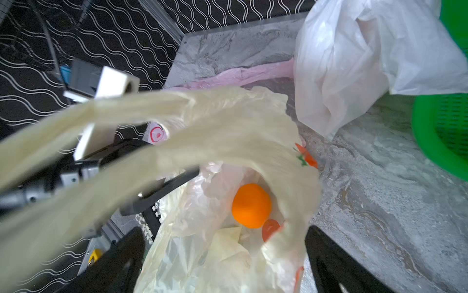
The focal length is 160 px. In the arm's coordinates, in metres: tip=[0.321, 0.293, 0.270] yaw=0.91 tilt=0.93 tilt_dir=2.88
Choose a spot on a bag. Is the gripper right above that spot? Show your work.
Bag: pixel (371, 46)
Where the gripper would land: (292, 219)
Offset right in the image ≈ 0.138 m
Offset up in the image ≈ 0.194 m
Image right, in the arm's axes = (cos(yaw), sin(yaw)) = (cos(0.91), sin(0.91)) = (0.614, 0.790)
Image up, in the arm's axes = (-sin(yaw), cos(yaw)) = (-0.790, 0.614)
Move = offset right × image right + offset up × image up = 0.138 × (0.614, 0.790) + 0.194 × (-0.790, 0.614) = (-0.069, 0.228) m
Goal = tip + move = (0.321, 0.293) + (-0.069, 0.228) = (0.252, 0.521) m
Length of the move = √((-0.069)² + 0.228²) = 0.238 m
Lined up (within 0.02 m)? 0.238 ≥ 0.02, so no
